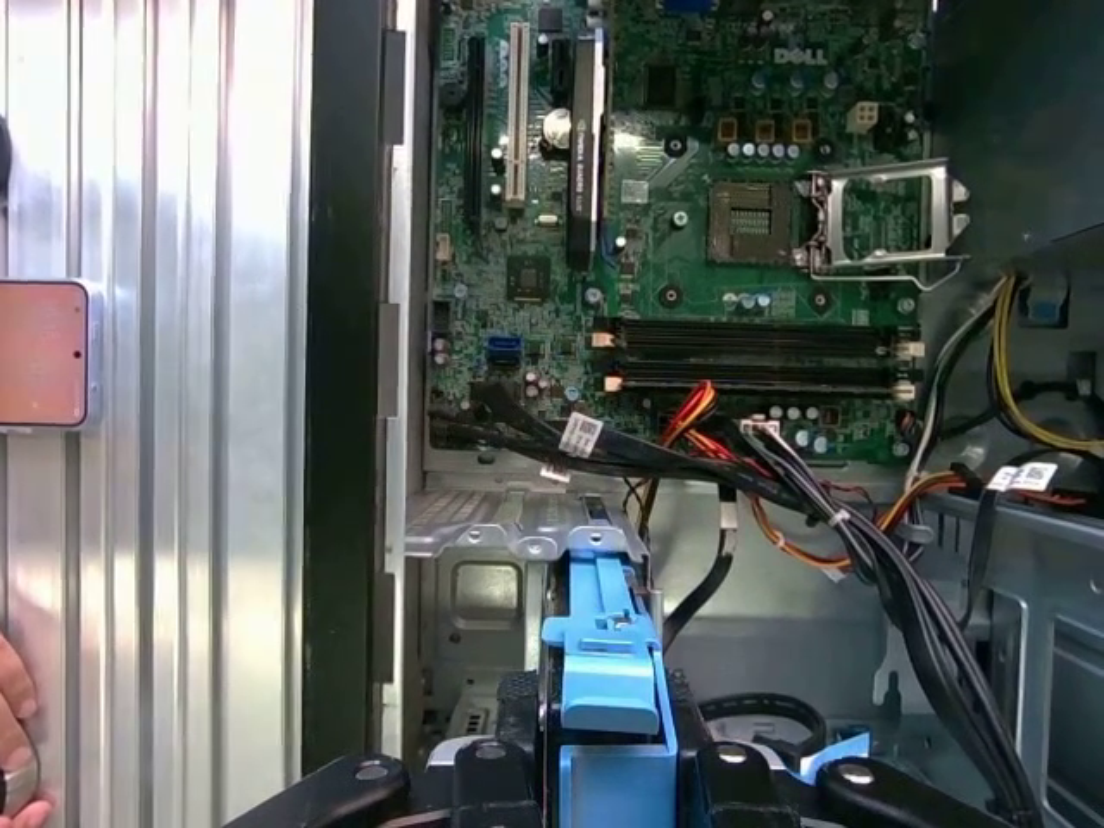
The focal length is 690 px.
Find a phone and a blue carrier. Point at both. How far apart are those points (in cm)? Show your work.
Phone: at (38, 356), depth ≈ 35.1 cm
Blue carrier: at (602, 663), depth ≈ 13.0 cm
Difference across the image ≈ 28.6 cm
Depth difference = 35.1 - 13.0 = 22.1 cm
Distance = sqrt(difference across the image^2 + depth difference^2) = sqrt(28.6^2 + 22.1^2) = 36.1 cm
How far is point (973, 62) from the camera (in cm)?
31.1
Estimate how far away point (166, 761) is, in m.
0.369
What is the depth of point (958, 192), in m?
0.312
